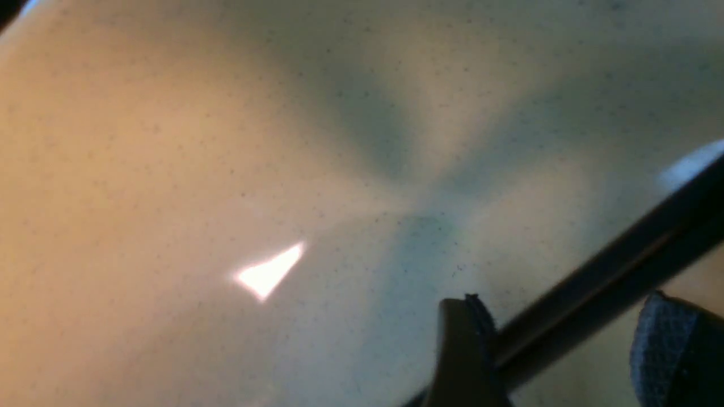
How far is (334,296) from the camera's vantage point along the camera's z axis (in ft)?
0.576

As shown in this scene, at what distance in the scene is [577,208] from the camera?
0.159 m

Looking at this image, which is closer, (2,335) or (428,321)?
(2,335)

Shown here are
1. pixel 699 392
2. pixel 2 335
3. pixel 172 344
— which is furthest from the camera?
pixel 172 344

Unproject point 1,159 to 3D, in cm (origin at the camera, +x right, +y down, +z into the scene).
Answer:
(-8.5, -1.0, 12.2)

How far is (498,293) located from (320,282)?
59mm

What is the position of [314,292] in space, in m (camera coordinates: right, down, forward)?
(-0.016, 0.031, 0.176)

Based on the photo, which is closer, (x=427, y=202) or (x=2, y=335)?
(x=2, y=335)

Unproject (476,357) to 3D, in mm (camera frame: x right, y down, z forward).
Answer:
(21, 29, 95)

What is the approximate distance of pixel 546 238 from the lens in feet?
0.532

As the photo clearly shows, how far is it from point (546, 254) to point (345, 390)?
0.081 m

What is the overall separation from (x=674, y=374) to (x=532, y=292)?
0.069 metres

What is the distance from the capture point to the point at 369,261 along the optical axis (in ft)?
0.568

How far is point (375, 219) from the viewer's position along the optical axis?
17.2 cm

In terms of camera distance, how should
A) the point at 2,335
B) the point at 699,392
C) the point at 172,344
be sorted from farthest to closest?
the point at 172,344 → the point at 2,335 → the point at 699,392

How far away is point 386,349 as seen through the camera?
17.3cm

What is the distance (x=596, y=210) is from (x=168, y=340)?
13.9 cm

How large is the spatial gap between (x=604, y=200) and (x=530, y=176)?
2.3 centimetres

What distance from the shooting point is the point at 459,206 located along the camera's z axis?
167mm

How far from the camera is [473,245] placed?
0.167 meters

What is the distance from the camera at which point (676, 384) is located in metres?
0.095

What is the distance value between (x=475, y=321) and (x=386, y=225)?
71mm
